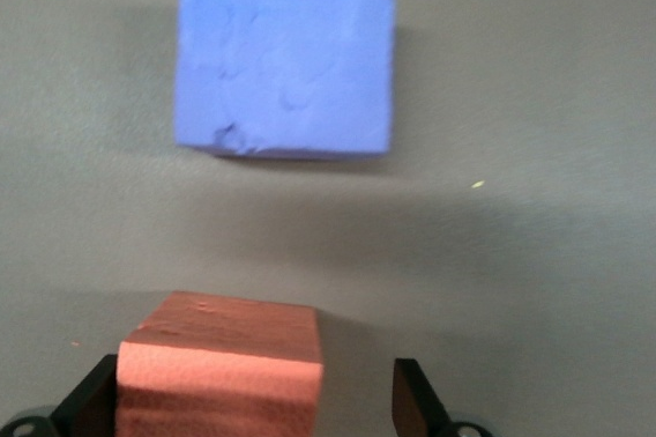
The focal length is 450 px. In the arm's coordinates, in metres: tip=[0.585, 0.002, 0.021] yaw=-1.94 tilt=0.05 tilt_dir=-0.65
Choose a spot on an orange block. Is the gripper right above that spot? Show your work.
Orange block: pixel (221, 395)
Where the gripper would land: (262, 383)
Error right in the image ≈ -0.011 m
Error up in the image ≈ 0.011 m (as if seen from straight overhead; perspective puts the point's pixel below the landing spot)
Image right, in the arm's axes = (cos(yaw), sin(yaw)) = (cos(-1.94), sin(-1.94)) = (-0.361, -0.933)
Image up, in the arm's axes = (-sin(yaw), cos(yaw)) = (0.933, -0.361)
Move = error right × image right + error up × image up = -0.011 × (-0.361, -0.933) + 0.011 × (0.933, -0.361) = (0.014, 0.006) m
Target = tip + move = (0.585, 0.002) + (0.014, 0.006) = (0.599, 0.008) m
Length of the move = √(0.014² + 0.006²) = 0.015 m
Lined up (within 0.02 m)? 0.015 < 0.02, so yes
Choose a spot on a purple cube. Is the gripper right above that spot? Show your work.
Purple cube: pixel (284, 42)
Where the gripper would land: (262, 383)
Error right in the image ≈ 0.009 m
Error up in the image ≈ 0.112 m
Image right, in the arm's axes = (cos(yaw), sin(yaw)) = (cos(-1.94), sin(-1.94)) = (-0.361, -0.933)
Image up, in the arm's axes = (-sin(yaw), cos(yaw)) = (0.933, -0.361)
Move = error right × image right + error up × image up = 0.009 × (-0.361, -0.933) + 0.112 × (0.933, -0.361) = (0.101, -0.049) m
Target = tip + move = (0.585, 0.002) + (0.101, -0.049) = (0.686, -0.047) m
Length of the move = √(0.101² + (-0.049)²) = 0.112 m
Lined up (within 0.02 m)? 0.112 ≥ 0.02, so no
